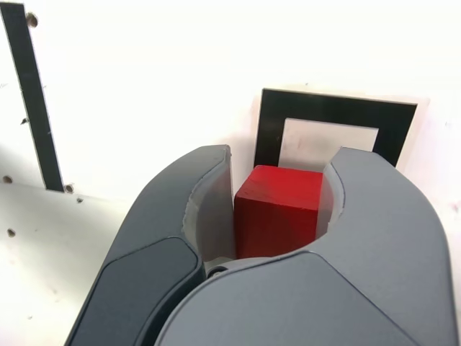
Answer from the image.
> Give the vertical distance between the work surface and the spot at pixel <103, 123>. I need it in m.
It's 0.000 m up.
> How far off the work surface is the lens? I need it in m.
It's 0.196 m up.
